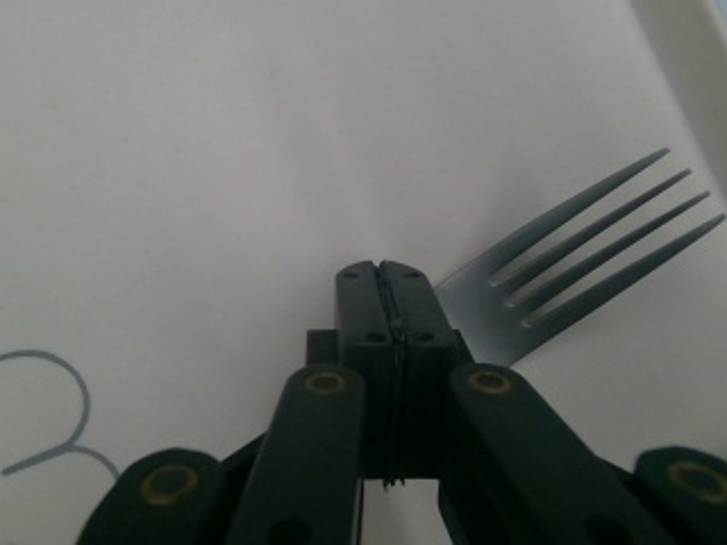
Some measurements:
### Can you tell how far the tines located at (x=580, y=244) is from the camera?
118 mm

### Could you estimate how far the tray floor located at (x=194, y=137) is from the camera?
116 mm

### Distance of the point at (x=289, y=137) from the lens?
117 mm

### In this picture, how far from the camera is the point at (x=305, y=303)?
114 mm

### How far is the point at (x=96, y=316) from where the picture was taken?
110 mm

### How far is the point at (x=155, y=137) from where the picture was taken?
115 mm

